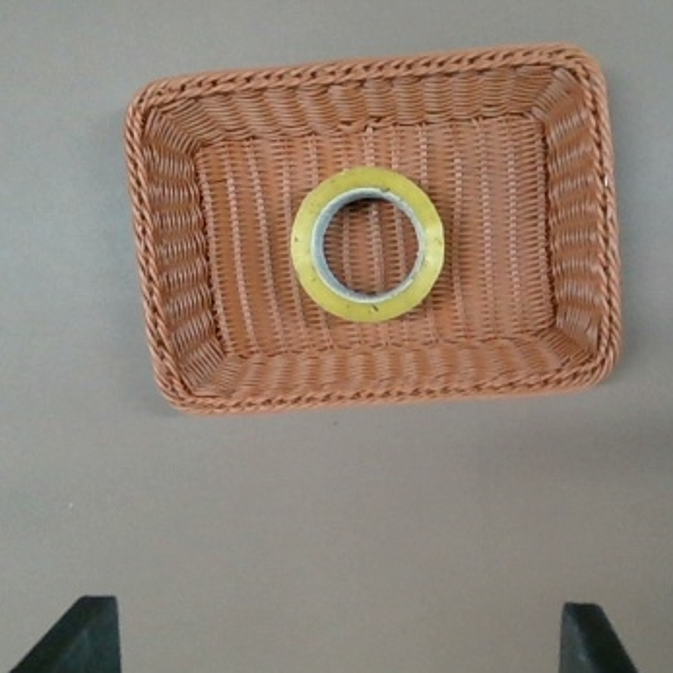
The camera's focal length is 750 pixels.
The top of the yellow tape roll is 5 cm above the work surface.
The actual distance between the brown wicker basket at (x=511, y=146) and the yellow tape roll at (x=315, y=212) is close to 16 cm.
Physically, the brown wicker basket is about 34 cm in length.
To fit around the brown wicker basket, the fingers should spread 24 cm.
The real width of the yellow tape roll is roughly 11 cm.
